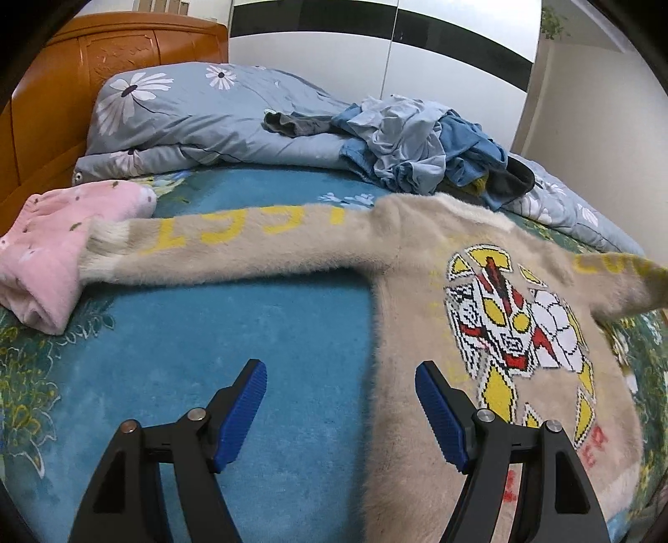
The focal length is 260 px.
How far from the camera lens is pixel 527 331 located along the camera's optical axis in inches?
7.66

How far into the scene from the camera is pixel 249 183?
37.4 centimetres

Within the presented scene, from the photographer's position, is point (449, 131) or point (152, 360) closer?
point (152, 360)

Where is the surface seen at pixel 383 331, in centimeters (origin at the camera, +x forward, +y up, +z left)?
(18.7, -2.8, -3.3)

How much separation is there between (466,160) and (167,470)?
0.540m

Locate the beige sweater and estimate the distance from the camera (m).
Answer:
(480, 334), 0.187 m

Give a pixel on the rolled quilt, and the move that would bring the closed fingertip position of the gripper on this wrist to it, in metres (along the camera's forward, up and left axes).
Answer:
[201,112], offset (0.268, 0.434, 0.303)

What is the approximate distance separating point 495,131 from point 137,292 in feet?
6.867

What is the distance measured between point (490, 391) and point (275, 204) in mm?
332

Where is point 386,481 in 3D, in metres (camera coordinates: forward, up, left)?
(0.112, -0.104, -0.027)

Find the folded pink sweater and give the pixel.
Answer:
(46, 254)

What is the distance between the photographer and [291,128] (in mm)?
407

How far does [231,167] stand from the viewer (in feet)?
1.374

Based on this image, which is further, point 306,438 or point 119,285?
point 119,285

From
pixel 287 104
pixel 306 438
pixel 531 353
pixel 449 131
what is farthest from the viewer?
pixel 287 104

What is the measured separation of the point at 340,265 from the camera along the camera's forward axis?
0.740 ft

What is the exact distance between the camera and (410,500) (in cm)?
10.0

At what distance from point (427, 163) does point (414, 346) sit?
34.5cm

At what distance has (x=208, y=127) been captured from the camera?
382 mm

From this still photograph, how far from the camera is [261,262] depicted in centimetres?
21.9
